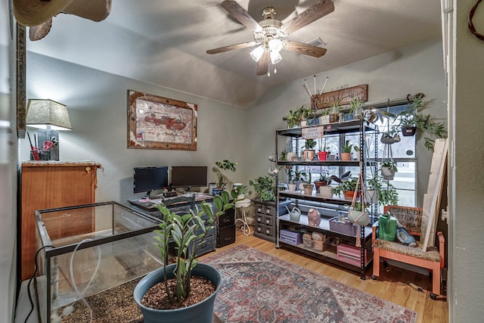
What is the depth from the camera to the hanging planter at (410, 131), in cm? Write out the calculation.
Edge pixels: (401, 130), (416, 130)
Physical size parallel to the image plane ≈ 17.6 cm
Size in the image = 416 - 401 = 15 px
Focal length ≈ 210 px
Distance from the camera = focal length · physical size / size in the image = 210 · 17.6 / 15 = 246.4 cm
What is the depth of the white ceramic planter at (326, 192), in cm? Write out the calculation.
Edge pixels: (319, 192), (333, 192)
Physical size parallel to the image plane ≈ 18.4 cm
Size in the image = 333 - 319 = 14 px
Distance from the camera = focal length · physical size / size in the image = 210 · 18.4 / 14 = 276.0 cm
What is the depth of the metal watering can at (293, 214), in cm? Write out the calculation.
Edge pixels: (293, 206), (293, 221)
Physical size parallel to the image plane ≈ 22.5 cm
Size in the image = 221 - 206 = 15 px
Distance from the camera = focal length · physical size / size in the image = 210 · 22.5 / 15 = 315.0 cm
